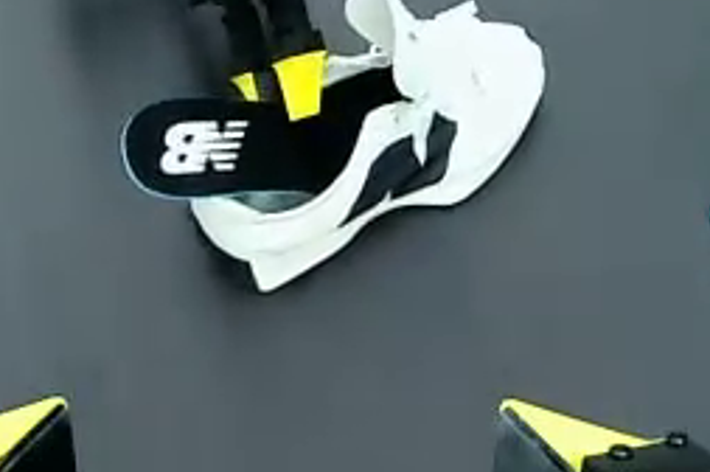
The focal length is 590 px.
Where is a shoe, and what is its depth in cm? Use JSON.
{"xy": [453, 60], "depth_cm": 37.7}
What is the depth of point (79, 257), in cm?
45.4
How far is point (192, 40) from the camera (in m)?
0.518
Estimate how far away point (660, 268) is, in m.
0.393
